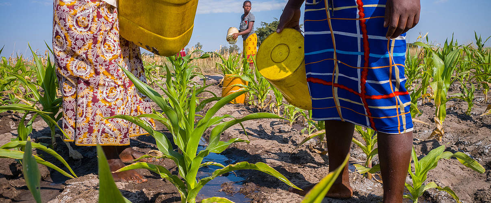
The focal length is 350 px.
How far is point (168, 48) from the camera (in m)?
1.817
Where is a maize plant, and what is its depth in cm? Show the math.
Location: (441, 79)
Endpoints: (439, 139), (446, 41)
Apparent size = sqrt((446 - 439)**2 + (139 - 41)**2) = 98 px
Real size ~ 75.0 cm
Depth = focal length * real size / apparent size = 350 * 75.0 / 98 = 267.9 cm
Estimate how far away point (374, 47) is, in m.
1.442
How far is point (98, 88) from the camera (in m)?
1.923
